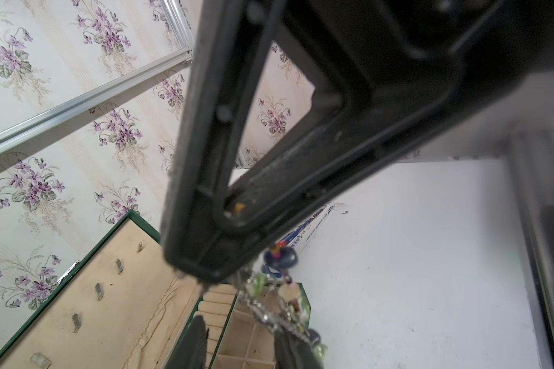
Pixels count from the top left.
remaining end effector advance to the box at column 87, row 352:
11.9 cm
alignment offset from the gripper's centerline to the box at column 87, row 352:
left 19.2 cm and down 21.9 cm
